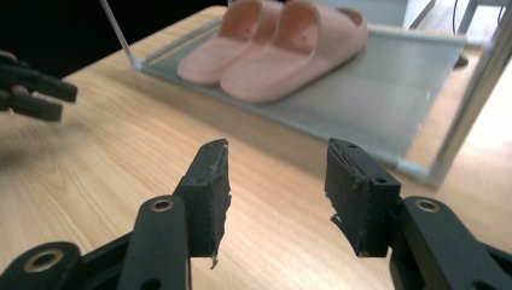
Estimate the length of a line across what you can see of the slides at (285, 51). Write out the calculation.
Actual span ≈ 24.2 cm
Edges: (193, 51), (359, 51)
Span in the image = 359 - 193 = 166 px
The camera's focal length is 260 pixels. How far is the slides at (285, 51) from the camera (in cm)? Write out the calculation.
Depth = focal length × actual span / span in the image = 260 × 24.2 / 166 = 37.9 cm
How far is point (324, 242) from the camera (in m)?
0.198
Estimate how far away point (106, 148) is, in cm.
32.1
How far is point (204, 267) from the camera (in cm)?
19.8
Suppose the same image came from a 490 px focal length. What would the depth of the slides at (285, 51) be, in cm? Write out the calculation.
Depth = focal length × actual span / span in the image = 490 × 24.2 / 166 = 71.4 cm
